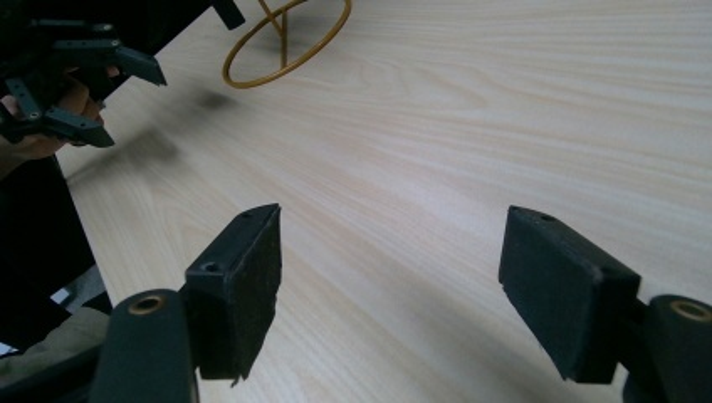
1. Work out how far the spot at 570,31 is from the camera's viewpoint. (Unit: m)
It's about 0.212 m away.
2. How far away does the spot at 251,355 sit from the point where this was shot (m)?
0.076 m or so.
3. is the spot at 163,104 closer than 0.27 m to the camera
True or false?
False
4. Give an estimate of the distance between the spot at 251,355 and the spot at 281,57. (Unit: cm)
approx 33.8 cm
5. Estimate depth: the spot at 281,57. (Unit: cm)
36.0 cm.
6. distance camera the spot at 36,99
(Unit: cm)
Approximately 27.1 cm.
